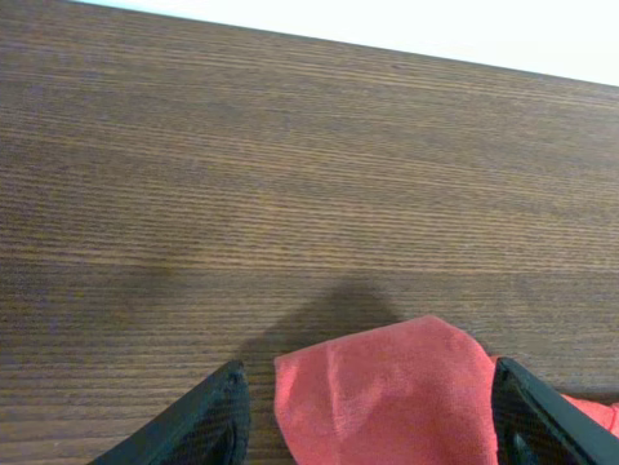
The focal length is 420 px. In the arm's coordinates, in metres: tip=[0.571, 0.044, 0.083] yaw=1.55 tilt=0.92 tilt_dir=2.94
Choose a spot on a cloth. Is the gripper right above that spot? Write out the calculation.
Cloth: at (382, 392)
Where the gripper would land: (330, 399)
Offset right in the picture ~ 0.018 m
Offset up in the picture ~ 0.003 m
Picture right, in the arm's axes = (cos(yaw), sin(yaw)) = (cos(1.55), sin(1.55)) = (0.021, 1.000)
Picture up, in the arm's axes = (-sin(yaw), cos(yaw)) = (-1.000, 0.021)
Move = offset right * picture right + offset up * picture up = 0.018 * (0.021, 1.000) + 0.003 * (-1.000, 0.021) = (-0.003, 0.018) m
New position = tip + move = (0.571, 0.044) + (-0.003, 0.018) = (0.568, 0.062) m
Length of the move = sqrt((-0.003)**2 + 0.018**2) = 0.018 m
Lined up (within 0.02 m)? 0.018 < 0.02, so yes
